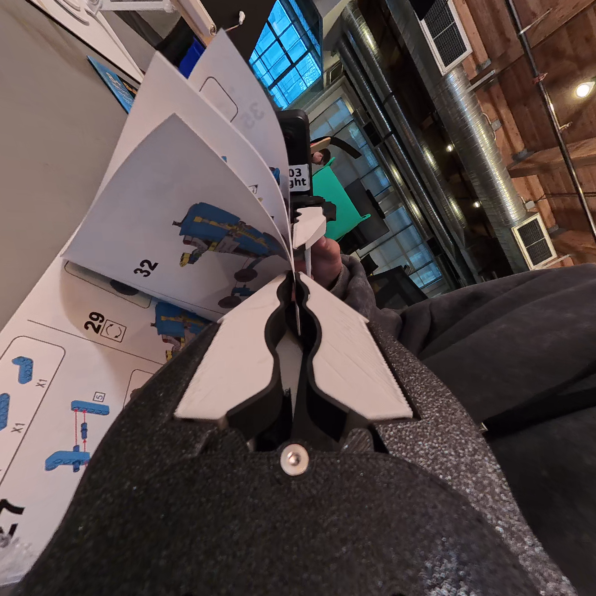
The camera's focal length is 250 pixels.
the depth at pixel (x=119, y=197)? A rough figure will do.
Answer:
11 centimetres.
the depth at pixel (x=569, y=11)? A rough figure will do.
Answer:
199 centimetres.
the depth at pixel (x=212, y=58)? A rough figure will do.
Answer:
10 centimetres.
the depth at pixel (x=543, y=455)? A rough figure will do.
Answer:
20 centimetres.
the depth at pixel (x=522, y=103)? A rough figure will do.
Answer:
304 centimetres.
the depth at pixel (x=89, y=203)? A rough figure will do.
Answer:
18 centimetres.
